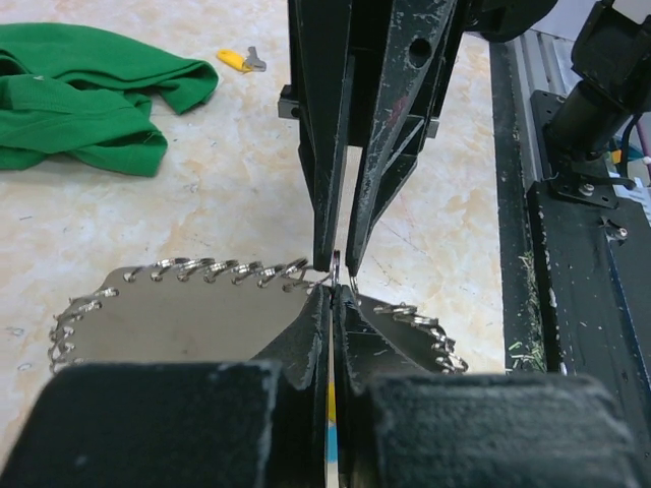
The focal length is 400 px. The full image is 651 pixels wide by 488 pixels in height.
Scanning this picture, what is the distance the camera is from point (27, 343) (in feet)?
0.768

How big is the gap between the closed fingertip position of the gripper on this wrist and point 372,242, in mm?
180

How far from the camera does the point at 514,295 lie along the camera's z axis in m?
0.338

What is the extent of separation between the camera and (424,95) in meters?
0.156

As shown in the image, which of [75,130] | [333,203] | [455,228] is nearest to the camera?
[333,203]

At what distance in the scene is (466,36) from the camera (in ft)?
1.970

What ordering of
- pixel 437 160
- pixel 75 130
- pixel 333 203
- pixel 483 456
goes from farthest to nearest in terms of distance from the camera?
pixel 437 160 > pixel 75 130 > pixel 333 203 > pixel 483 456

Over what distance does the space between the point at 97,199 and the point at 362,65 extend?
24.3cm

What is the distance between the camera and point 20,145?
0.284m

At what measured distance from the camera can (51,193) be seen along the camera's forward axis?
301 mm

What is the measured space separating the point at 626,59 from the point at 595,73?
1.21 inches

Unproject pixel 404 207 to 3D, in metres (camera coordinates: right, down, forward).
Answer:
(0.066, -0.033, 0.355)

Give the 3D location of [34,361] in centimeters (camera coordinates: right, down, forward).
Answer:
(-17.3, 6.8, 22.9)

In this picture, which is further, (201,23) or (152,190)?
(201,23)

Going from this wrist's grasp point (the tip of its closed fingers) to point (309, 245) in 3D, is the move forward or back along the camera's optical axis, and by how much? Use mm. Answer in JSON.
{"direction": "forward", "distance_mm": 164}

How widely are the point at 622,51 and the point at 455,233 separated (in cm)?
21.6

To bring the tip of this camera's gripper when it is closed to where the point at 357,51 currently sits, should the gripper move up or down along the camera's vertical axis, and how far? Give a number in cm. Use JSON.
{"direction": "up", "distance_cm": 9.7}

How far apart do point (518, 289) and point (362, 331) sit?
28.9 centimetres

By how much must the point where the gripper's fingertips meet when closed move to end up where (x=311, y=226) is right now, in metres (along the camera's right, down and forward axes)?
(-0.016, -0.034, 0.176)

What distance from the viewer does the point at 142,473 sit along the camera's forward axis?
29mm

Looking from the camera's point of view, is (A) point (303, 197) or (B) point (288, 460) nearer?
(B) point (288, 460)

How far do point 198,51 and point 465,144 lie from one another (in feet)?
1.047

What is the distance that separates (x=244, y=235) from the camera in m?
0.308

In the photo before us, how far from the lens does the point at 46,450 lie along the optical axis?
30 mm

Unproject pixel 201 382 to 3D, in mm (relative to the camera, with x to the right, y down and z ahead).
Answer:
(-11, 12, 33)

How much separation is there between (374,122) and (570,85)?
55.1 cm
